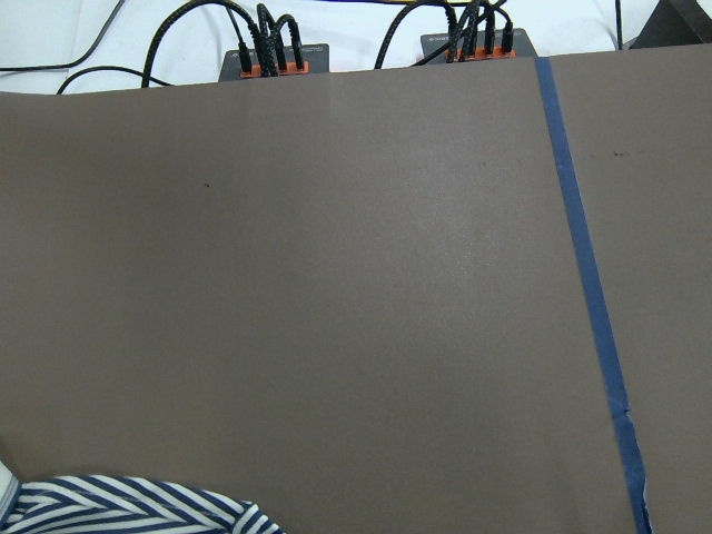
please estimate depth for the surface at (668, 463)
24.8 cm.
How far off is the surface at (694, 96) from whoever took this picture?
32.5 cm.
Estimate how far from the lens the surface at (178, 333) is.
27.9 cm.
